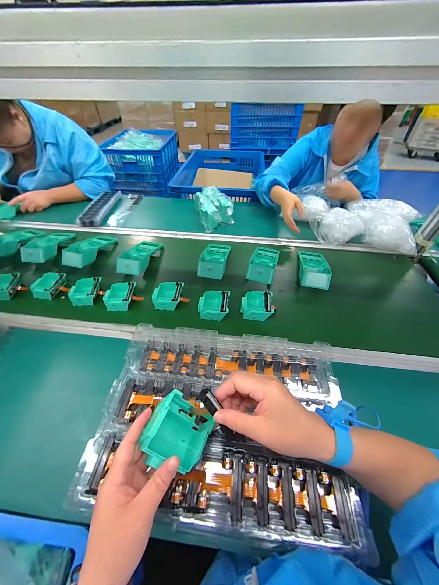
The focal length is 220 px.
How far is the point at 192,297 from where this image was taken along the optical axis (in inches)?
24.83

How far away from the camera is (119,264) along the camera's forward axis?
65.5 centimetres

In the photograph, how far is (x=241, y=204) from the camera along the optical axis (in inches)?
41.58

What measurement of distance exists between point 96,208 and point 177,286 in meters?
0.66

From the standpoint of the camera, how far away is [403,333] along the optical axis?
0.86 m

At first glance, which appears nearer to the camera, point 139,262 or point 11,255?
point 139,262

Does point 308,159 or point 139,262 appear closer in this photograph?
point 139,262

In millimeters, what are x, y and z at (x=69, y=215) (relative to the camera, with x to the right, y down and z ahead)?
(-723, -371, 1036)

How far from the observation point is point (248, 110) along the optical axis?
148.0 centimetres

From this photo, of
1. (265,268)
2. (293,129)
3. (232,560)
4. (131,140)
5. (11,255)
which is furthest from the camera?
(131,140)

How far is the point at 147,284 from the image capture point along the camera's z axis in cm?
66.9

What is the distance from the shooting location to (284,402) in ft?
0.74

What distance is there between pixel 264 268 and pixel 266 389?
461mm

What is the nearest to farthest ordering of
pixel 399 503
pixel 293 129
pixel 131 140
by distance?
pixel 399 503 → pixel 293 129 → pixel 131 140

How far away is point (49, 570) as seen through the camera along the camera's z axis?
285 millimetres

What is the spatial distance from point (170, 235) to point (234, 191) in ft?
1.45

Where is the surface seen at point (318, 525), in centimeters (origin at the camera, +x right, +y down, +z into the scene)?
(12.0, 28.3, 26.2)

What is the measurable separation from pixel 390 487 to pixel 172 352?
1.194 feet

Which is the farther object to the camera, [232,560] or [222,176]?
[222,176]

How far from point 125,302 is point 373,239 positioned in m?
0.89

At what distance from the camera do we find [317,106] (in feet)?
5.27

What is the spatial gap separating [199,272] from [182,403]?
424 millimetres

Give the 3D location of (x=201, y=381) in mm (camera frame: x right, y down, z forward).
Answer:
(-32, 159, 386)
